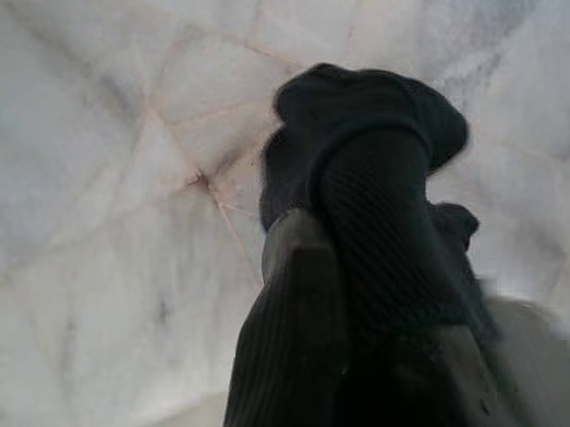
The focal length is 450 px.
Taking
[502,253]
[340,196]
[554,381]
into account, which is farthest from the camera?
[502,253]

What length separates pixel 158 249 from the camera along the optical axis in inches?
27.32

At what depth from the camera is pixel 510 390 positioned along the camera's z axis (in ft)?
0.387

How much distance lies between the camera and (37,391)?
739 mm

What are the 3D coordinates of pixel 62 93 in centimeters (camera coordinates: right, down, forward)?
(-34.9, -19.0, 70.7)

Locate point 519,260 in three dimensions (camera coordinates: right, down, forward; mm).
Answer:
(331, 67, 608)

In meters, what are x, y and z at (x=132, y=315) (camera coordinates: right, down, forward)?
(-0.237, 0.159, 0.706)

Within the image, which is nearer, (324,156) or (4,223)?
(324,156)

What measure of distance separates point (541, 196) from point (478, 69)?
0.201m

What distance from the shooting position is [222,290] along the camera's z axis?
681 mm

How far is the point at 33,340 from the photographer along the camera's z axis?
0.736 m

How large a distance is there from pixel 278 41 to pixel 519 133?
37.2cm

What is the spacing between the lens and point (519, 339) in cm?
12.5

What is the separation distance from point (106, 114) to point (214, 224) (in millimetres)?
243

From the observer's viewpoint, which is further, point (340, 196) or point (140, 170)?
point (140, 170)

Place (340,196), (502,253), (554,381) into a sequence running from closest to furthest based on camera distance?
(340,196) → (554,381) → (502,253)

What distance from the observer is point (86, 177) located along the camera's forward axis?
70.8cm

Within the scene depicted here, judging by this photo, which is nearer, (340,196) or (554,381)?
(340,196)

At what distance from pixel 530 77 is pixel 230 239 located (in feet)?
1.617

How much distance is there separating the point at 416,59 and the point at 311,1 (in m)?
0.177

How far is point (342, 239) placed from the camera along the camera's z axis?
7.5 centimetres

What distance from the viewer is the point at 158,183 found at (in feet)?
2.262

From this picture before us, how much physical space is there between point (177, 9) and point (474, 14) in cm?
44.0
